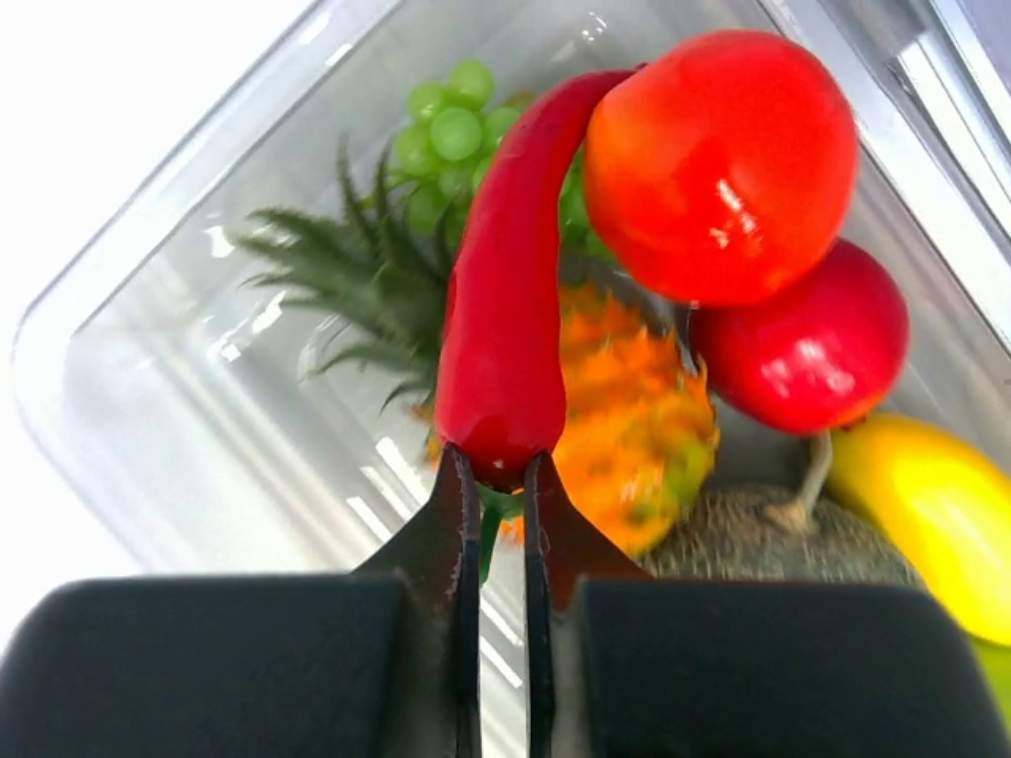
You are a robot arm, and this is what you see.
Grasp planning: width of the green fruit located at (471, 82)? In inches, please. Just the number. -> 0.7
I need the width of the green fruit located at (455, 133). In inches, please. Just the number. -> 0.7
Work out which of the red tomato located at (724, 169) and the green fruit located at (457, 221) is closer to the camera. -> red tomato
